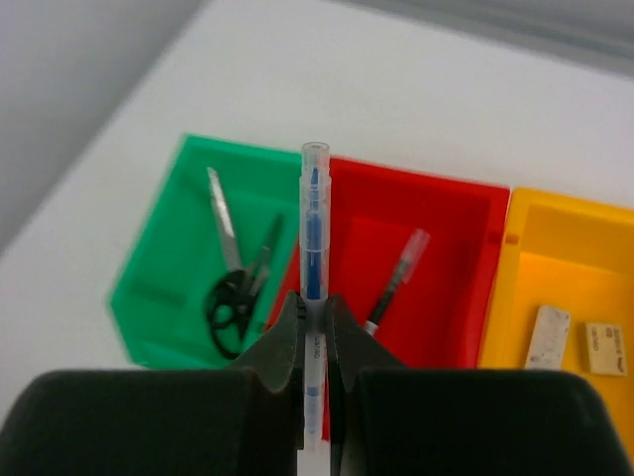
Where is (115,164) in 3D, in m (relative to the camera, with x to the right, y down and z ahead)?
(-0.219, -0.081, 0.411)

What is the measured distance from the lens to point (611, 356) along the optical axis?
0.246 metres

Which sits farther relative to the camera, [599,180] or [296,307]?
[599,180]

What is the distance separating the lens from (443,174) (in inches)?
12.82

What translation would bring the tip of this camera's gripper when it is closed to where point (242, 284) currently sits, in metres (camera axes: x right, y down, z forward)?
(-0.060, 0.010, 0.154)

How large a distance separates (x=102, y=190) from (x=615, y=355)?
461 millimetres

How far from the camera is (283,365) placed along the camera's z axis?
79mm

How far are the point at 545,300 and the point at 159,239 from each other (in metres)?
0.274

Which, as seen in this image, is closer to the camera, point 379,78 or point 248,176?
point 248,176

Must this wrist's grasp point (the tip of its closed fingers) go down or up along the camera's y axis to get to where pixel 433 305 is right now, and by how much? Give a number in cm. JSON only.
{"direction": "down", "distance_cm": 2.4}

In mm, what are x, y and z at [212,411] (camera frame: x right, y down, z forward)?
(-9, 14, 32)

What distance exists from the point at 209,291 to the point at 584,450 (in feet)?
1.006

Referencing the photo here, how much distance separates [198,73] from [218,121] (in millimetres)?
77

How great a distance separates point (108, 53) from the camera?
476mm

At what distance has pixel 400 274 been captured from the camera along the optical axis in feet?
0.972

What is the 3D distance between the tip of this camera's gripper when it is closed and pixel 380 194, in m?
0.144

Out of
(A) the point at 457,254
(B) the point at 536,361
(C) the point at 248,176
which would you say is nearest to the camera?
(B) the point at 536,361

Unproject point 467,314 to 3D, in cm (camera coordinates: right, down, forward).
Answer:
(8.2, 4.2, 21.9)

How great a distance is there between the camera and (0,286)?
390mm

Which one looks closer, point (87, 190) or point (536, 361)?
point (536, 361)

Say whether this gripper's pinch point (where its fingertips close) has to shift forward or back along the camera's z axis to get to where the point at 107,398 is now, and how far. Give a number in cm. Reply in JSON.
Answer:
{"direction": "back", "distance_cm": 11.6}

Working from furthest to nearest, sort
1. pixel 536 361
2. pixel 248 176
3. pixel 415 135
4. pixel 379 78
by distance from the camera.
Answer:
pixel 379 78, pixel 415 135, pixel 248 176, pixel 536 361

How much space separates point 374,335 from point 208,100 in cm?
30.0

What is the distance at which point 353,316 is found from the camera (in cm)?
11.2

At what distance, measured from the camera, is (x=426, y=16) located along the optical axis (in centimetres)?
41.0

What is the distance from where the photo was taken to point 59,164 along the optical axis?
0.494 metres

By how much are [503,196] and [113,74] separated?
0.494 meters
